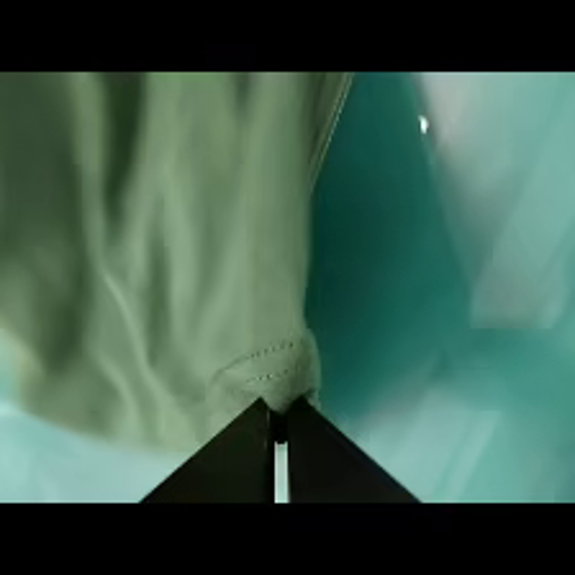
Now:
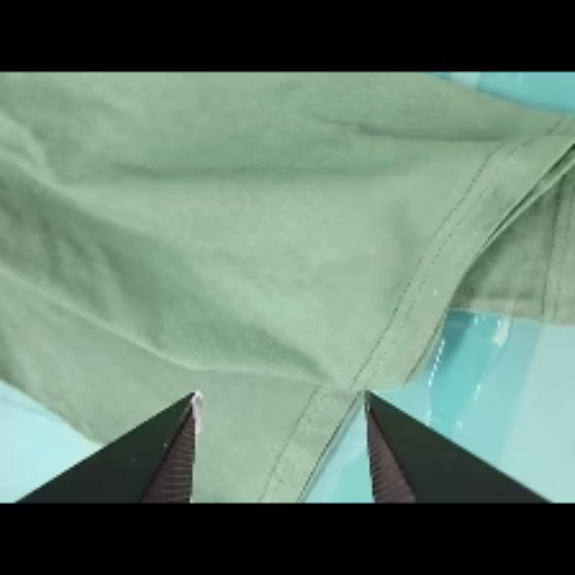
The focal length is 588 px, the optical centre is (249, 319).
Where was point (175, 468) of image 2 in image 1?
on the gripper
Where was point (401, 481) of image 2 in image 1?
on the gripper
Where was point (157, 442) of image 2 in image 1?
on the gripper
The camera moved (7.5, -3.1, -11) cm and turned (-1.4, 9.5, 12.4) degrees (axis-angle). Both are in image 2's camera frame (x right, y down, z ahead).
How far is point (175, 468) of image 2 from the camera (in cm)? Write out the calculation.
In image 1: it moves with the camera, so can't triangulate
Depth by eye ≈ 14.2 cm
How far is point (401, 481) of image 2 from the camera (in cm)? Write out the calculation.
In image 1: it moves with the camera, so can't triangulate
Depth by eye ≈ 12.9 cm
